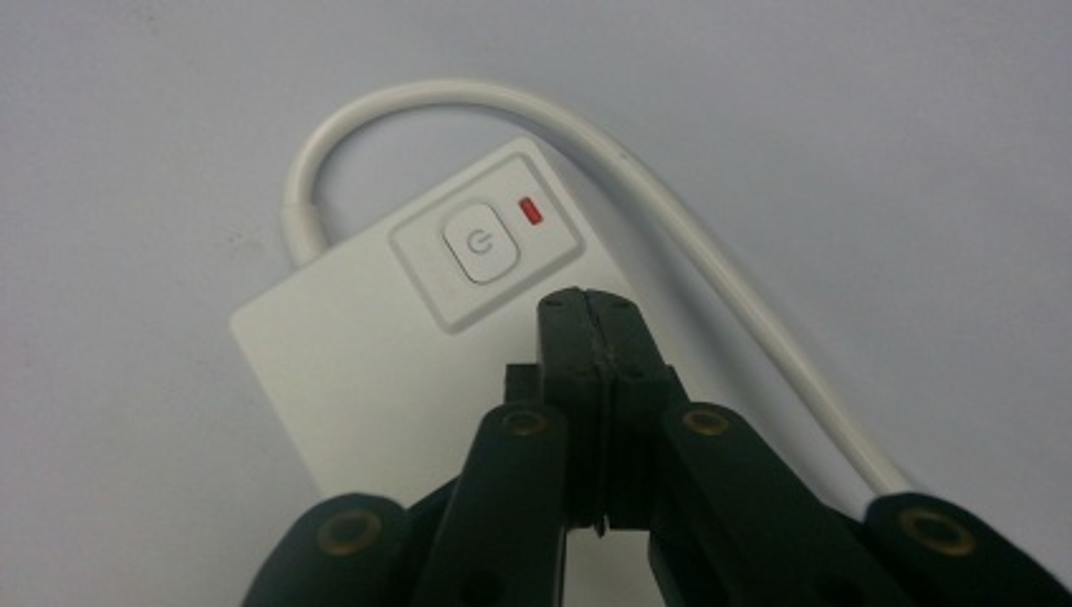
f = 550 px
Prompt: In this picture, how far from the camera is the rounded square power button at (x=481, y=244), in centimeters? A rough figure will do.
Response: 13

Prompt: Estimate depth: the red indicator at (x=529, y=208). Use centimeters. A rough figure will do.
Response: 13

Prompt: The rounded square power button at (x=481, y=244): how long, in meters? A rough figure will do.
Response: 0.02

